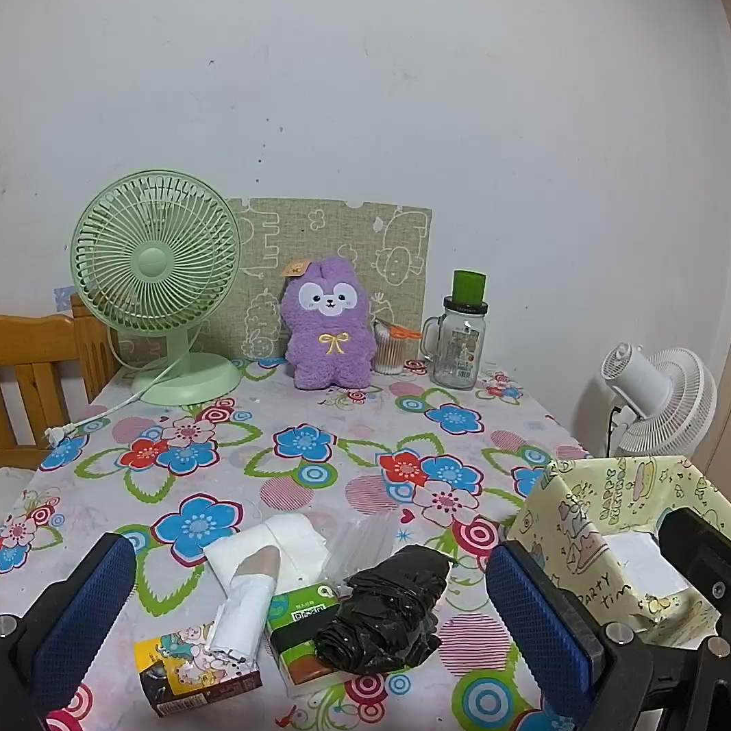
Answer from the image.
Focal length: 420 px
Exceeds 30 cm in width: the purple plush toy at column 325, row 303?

nope

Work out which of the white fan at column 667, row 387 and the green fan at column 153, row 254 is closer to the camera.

green fan

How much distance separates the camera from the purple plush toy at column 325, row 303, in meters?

0.634

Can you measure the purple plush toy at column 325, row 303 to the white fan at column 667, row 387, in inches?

29.0

